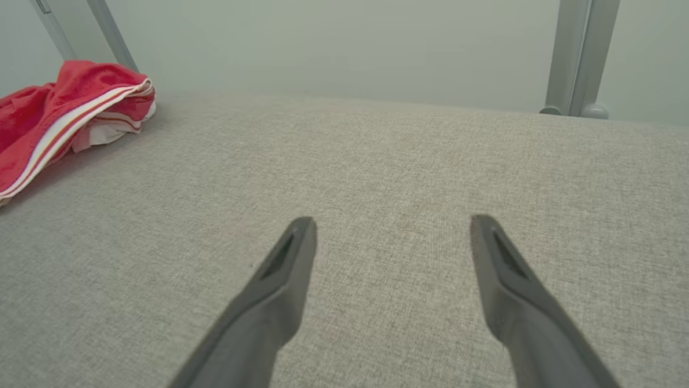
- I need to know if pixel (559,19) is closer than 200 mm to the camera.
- no
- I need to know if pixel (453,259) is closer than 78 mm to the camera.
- no
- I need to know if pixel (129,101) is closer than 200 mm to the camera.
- no
